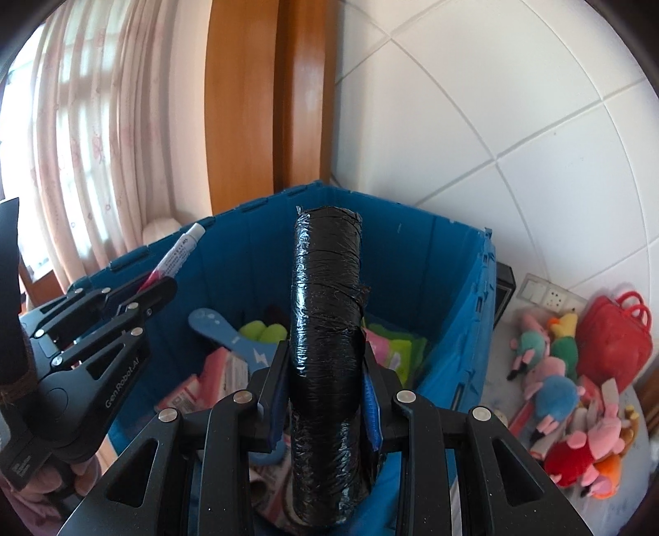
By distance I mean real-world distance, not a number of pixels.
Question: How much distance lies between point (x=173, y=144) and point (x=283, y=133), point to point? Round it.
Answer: about 0.88 m

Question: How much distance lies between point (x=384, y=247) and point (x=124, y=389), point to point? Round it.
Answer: about 0.53 m

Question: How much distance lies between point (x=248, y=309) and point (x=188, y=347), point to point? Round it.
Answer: about 0.14 m

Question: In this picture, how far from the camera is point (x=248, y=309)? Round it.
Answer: about 0.47 m

